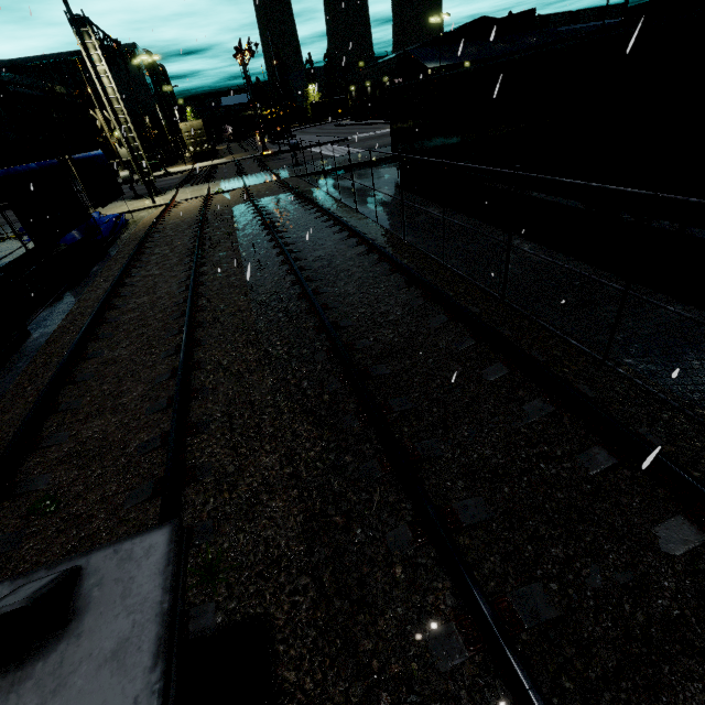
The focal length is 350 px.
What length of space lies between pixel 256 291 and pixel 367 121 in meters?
69.4

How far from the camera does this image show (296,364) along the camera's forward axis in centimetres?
553

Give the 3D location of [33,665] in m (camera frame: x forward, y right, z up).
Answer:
(1.43, -1.29, -1.27)

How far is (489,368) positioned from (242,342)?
4.18m

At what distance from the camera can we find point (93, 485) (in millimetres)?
4074

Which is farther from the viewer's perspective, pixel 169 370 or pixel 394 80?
pixel 394 80

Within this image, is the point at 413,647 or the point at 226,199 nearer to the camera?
the point at 413,647

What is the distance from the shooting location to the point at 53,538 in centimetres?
359

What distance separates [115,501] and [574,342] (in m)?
6.10

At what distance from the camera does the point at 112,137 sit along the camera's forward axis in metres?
21.6

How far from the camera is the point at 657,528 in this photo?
2.86 meters

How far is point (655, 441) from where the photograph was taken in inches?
136

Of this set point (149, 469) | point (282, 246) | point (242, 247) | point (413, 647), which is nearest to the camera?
point (413, 647)

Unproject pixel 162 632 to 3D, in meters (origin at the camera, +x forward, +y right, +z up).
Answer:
(1.46, -0.79, -1.16)

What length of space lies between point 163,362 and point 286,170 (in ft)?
74.8

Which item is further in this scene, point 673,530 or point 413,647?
point 673,530

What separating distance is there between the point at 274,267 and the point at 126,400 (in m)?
4.98

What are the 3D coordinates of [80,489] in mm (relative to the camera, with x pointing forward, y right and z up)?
(4051, -3120, -1576)

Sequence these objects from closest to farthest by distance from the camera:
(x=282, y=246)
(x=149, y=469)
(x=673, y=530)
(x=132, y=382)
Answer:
(x=673, y=530), (x=149, y=469), (x=132, y=382), (x=282, y=246)

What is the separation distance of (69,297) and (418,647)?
11805mm

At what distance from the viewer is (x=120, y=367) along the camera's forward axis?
20.1ft

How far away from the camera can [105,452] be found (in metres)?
4.49

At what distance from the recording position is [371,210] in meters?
12.9
